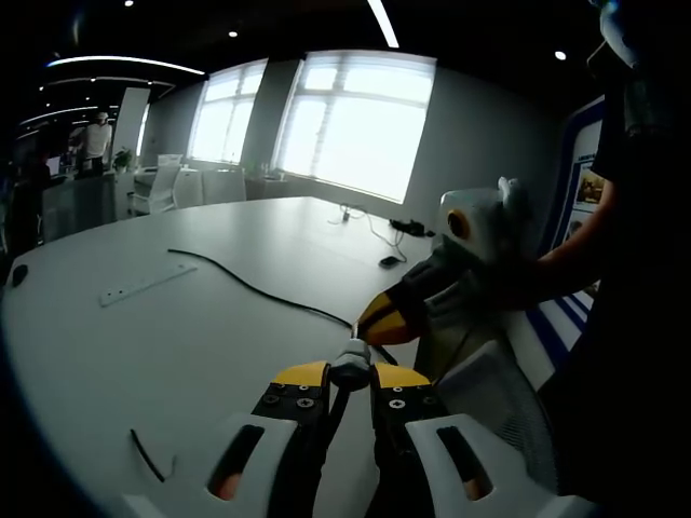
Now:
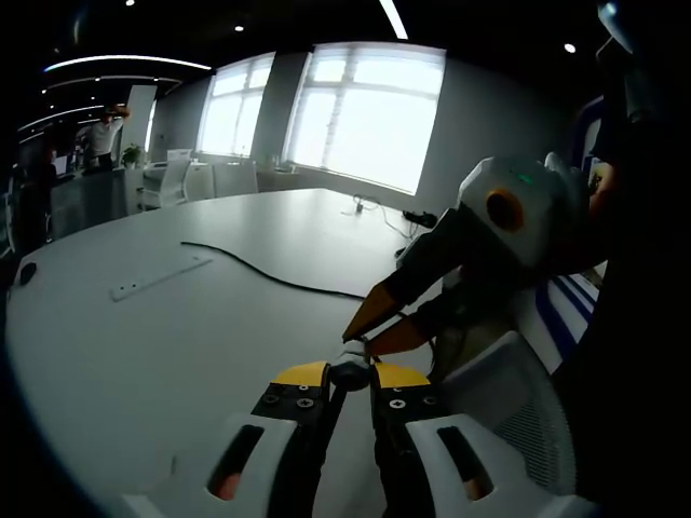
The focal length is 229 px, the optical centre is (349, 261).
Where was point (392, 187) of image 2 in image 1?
[380, 195]
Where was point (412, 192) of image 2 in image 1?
[400, 201]
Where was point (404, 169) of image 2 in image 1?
[391, 178]
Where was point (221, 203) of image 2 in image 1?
[209, 210]
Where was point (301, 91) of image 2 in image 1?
[292, 98]
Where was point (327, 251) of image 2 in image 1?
[312, 261]
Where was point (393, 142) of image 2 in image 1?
[381, 151]
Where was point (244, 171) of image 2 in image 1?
[233, 178]
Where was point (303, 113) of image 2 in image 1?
[293, 121]
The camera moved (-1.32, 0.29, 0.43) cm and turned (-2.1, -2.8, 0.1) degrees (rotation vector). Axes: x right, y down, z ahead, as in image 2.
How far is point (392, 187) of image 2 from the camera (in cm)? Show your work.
Same point in image 1: (380, 195)
Lens distortion: small
With the camera's turn undone = (380, 195) rotated by (2.1, 2.8, -0.1) degrees = (392, 185)
Disparity in y = 185 - 187 = -2 px, too small to triangulate
Depth by eye ≈ 239.5 cm
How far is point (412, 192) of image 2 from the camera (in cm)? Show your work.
Same point in image 1: (400, 201)
Lens distortion: small
With the camera's turn undone = (400, 201) rotated by (2.1, 2.8, -0.1) degrees = (412, 191)
Disparity in y = 191 - 192 = -1 px, too small to triangulate
Depth by eye ≈ 231.4 cm
